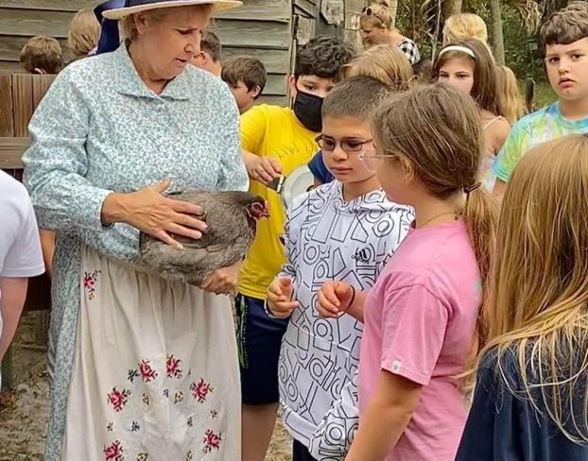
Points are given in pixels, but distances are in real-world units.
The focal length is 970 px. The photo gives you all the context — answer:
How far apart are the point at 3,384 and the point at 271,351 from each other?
81.9 inches

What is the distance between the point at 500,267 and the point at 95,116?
1.60m

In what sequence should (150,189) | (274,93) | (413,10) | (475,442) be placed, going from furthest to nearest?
1. (413,10)
2. (274,93)
3. (150,189)
4. (475,442)

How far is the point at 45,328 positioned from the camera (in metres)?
6.32

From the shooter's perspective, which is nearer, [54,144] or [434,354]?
[434,354]

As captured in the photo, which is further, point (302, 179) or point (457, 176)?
point (302, 179)

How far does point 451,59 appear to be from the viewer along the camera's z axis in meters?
4.53

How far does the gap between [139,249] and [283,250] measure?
1.10 meters

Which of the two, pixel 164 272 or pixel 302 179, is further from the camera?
pixel 302 179

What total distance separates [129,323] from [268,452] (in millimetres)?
2081

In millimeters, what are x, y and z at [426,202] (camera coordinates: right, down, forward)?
(330, -68, 2388)

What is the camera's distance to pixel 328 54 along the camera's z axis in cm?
419

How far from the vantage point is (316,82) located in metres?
4.23

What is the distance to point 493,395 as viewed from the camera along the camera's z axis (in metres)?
1.73

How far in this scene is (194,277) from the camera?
3.01 meters

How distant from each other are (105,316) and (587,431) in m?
1.78

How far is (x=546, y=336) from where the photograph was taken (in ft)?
5.65

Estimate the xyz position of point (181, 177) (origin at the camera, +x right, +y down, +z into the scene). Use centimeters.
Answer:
(-36, -17, 314)

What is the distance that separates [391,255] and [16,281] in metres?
1.08

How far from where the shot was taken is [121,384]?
3.09 meters

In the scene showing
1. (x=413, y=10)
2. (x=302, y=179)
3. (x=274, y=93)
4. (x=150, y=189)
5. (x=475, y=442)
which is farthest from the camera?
(x=413, y=10)

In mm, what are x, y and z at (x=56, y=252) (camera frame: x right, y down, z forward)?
(-774, 75, 3204)

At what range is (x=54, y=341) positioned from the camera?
322 cm
